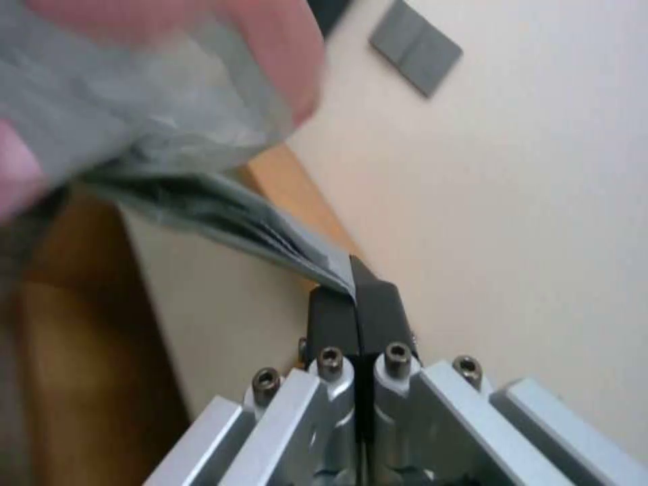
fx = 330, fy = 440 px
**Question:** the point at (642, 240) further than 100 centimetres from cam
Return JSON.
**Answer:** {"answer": false}

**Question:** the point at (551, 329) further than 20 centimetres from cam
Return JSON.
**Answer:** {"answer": true}

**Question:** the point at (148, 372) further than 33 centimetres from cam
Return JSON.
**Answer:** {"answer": true}

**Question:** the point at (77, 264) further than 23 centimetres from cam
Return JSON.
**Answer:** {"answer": true}

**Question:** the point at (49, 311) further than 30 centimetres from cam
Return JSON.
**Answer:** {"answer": true}

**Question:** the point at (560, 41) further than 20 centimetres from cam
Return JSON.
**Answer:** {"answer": true}

